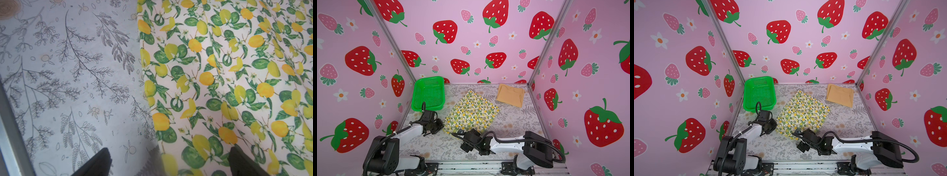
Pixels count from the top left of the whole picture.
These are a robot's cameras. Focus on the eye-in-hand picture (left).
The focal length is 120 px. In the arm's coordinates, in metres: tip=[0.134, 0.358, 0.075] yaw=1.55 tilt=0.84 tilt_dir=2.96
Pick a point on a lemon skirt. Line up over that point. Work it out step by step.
Lemon skirt: pixel (243, 72)
Where the gripper would land: (161, 148)
Offset right in the image ≈ 0.125 m
Offset up in the image ≈ 0.102 m
Image right, in the arm's axes = (cos(yaw), sin(yaw)) = (cos(1.55), sin(1.55)) = (0.021, 1.000)
Image up, in the arm's axes = (-sin(yaw), cos(yaw)) = (-1.000, 0.021)
Move = offset right * image right + offset up * image up = 0.125 * (0.021, 1.000) + 0.102 * (-1.000, 0.021) = (-0.099, 0.127) m
Target = tip + move = (0.134, 0.358) + (-0.099, 0.127) = (0.035, 0.485) m
Length of the move = sqrt((-0.099)^2 + 0.127^2) = 0.161 m
Lined up already (within 0.02 m)? 0.161 >= 0.02, so no
